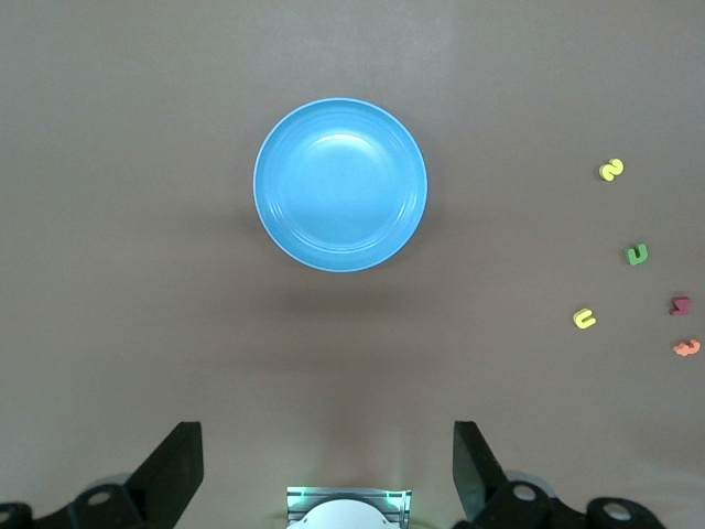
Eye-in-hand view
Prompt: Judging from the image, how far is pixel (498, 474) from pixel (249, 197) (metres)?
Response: Approximately 0.452 m.

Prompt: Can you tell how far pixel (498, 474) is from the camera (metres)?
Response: Somewhere near 0.115 m.

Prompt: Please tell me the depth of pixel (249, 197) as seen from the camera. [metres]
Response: Roughly 0.511 m.

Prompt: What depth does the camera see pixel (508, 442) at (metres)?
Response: Approximately 0.637 m.

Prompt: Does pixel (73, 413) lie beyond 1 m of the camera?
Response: No.

